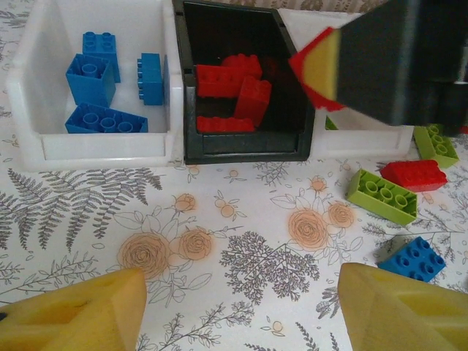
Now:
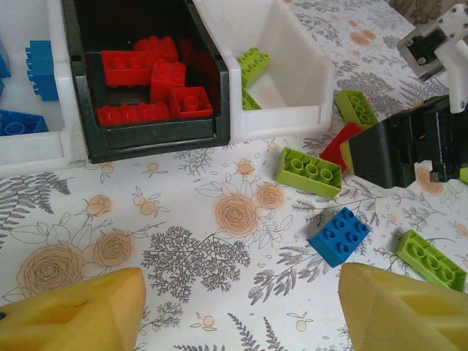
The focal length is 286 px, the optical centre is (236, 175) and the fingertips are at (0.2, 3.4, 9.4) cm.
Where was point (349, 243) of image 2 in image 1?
[423, 273]
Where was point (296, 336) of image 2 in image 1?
out of view
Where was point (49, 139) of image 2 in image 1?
[156, 139]
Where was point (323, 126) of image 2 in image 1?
[400, 152]
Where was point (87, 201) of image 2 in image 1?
[175, 197]
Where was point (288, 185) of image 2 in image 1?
[360, 206]
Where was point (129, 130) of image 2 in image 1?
[222, 138]
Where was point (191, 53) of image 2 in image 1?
[277, 71]
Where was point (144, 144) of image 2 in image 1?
[232, 152]
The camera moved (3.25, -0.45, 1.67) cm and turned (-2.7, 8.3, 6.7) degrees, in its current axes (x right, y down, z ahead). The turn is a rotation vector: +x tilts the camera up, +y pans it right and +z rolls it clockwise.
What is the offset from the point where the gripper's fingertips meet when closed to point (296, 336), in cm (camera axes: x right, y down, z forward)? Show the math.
Same point in image 1: out of view, so can't triangulate
Depth by eye ≈ 21.6 cm
Right of the camera = (x − centre x) × depth ÷ focal length = (296 − 236) × 21.6 ÷ 286 = 4.5 cm
Down from the camera = (y − centre y) × depth ÷ focal length = (336 − 175) × 21.6 ÷ 286 = 12.2 cm
From the fingertips = (right, down, depth) − fingertips = (4.5, 12.2, 21.6) − (0.2, 3.4, 9.4) = (4.3, 8.8, 12.2) cm
Between the fingers? no
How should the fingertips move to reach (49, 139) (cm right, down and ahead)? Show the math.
Same point in image 1: (156, 139)
Lens distortion: small
With the camera's turn undone = (156, 139) rotated by (2.7, -8.3, -6.7) degrees = (104, 136)
Shift in x = 104 − 49 = 55 px
Pixels from centre = 104 − 236 = -132 px
Depth = (focal length × move right − pixels from centre × move ahead) ÷ shift = (286 × 3.25 − (-132) × 1.67) ÷ 55 = (929.5 − (-220.44)) ÷ 55 = 1149.94 ÷ 55 = 20.9 cm
Right of the camera ≈ -13.9 cm
Down from the camera ≈ -2.7 cm
From the fingertips = (right, down, depth) − fingertips = (-13.9, -2.7, 20.9) − (0.2, 3.4, 9.4) = (-14.1, -6.1, 11.5) cm
Between the fingers? no
